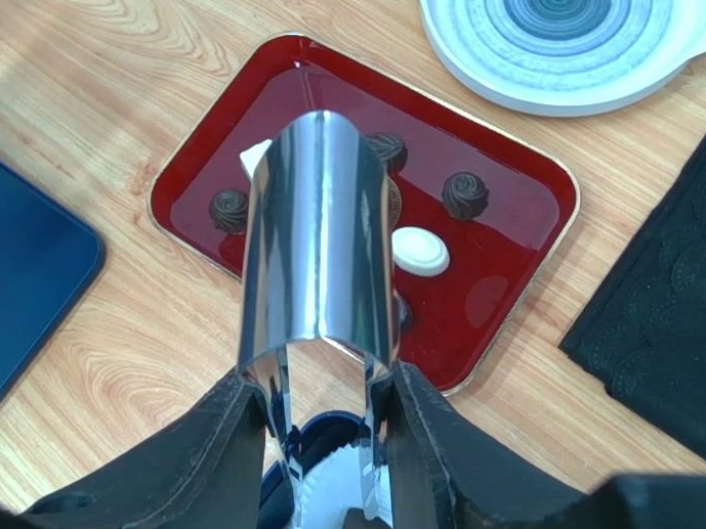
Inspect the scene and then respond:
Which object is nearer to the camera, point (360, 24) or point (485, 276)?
point (485, 276)

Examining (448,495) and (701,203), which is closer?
(448,495)

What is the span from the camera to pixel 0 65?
1.651 feet

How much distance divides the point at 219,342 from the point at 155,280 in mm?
63

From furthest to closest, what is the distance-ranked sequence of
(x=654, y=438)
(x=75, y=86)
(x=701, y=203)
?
(x=75, y=86) → (x=701, y=203) → (x=654, y=438)

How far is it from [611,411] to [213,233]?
266 mm

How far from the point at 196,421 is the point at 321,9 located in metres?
0.437

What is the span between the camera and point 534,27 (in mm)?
452

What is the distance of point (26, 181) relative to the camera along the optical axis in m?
0.460

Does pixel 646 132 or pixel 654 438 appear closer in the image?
pixel 654 438

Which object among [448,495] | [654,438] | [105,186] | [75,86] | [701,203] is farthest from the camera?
[75,86]

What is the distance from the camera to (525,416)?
1.241 ft

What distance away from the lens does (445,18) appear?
45.9 centimetres

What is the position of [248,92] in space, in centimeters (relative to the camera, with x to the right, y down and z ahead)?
(-7.3, -11.9, 46.2)

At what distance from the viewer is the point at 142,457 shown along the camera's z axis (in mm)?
88

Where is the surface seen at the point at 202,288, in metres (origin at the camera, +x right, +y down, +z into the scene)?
(-0.098, 0.016, 0.425)

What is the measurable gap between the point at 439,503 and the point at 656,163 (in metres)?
0.403

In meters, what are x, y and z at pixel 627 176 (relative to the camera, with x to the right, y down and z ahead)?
(0.170, -0.054, 0.421)

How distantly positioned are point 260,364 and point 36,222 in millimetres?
393

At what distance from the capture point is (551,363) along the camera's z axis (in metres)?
0.387

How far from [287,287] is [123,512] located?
61 mm

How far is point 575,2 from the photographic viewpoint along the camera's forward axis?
455 mm

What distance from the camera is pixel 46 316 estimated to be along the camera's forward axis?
0.428 m
